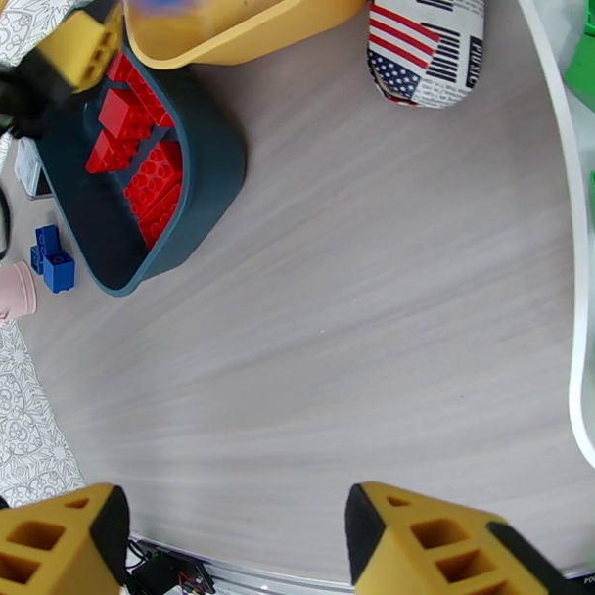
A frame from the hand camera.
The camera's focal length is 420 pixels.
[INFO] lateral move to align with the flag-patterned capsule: 8.2cm to the right
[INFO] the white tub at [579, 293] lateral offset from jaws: 11.2cm to the right
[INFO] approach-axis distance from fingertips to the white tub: 3.5cm
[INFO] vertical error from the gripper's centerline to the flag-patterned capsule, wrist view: 12.0cm up
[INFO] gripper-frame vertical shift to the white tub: 4.0cm up
